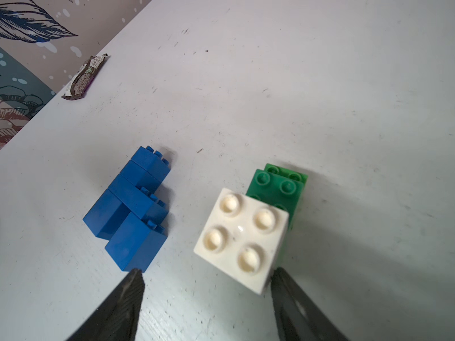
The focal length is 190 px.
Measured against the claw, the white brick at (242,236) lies right.
